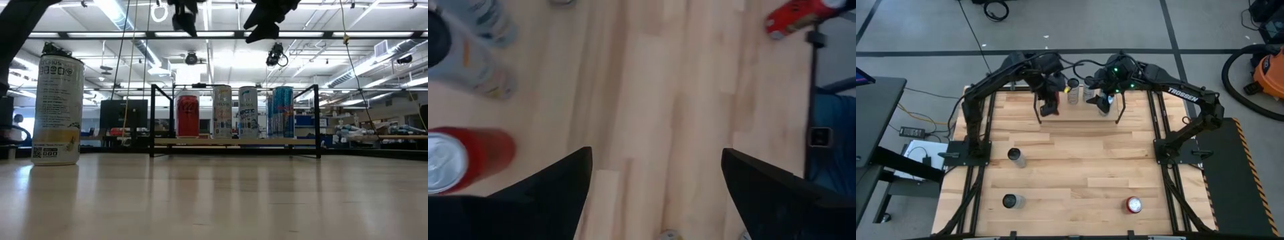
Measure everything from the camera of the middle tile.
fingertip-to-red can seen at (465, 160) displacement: 17 cm to the left / 4 cm down / 7 cm forward.
